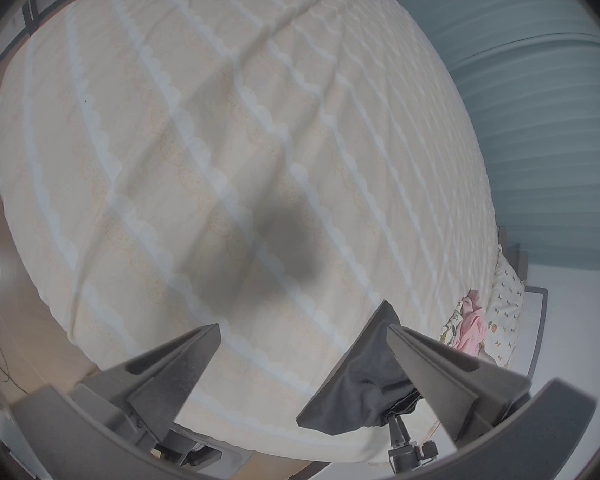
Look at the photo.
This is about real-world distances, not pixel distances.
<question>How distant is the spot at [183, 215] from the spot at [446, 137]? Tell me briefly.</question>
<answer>About 62.7 cm.</answer>
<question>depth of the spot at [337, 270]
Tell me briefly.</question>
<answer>Roughly 21.2 cm from the viewpoint.</answer>
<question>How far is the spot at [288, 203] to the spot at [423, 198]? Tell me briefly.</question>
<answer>About 27.5 cm, straight-line.</answer>
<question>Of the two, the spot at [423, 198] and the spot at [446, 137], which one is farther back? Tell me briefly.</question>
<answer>the spot at [446, 137]</answer>
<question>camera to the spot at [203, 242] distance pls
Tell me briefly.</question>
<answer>About 14.4 cm.</answer>
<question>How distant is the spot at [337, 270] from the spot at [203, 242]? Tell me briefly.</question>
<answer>Around 14.7 cm.</answer>
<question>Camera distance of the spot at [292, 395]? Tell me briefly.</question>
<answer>I'd estimate 18.7 cm.</answer>
